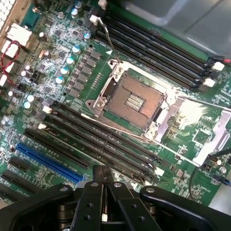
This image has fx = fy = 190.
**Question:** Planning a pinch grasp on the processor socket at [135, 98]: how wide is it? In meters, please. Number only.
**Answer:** 0.059

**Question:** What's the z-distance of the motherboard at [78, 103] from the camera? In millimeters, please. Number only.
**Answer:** 233

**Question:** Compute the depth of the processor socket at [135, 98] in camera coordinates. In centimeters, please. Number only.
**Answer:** 22.8

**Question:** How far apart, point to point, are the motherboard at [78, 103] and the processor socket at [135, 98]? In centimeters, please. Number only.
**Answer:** 7.0

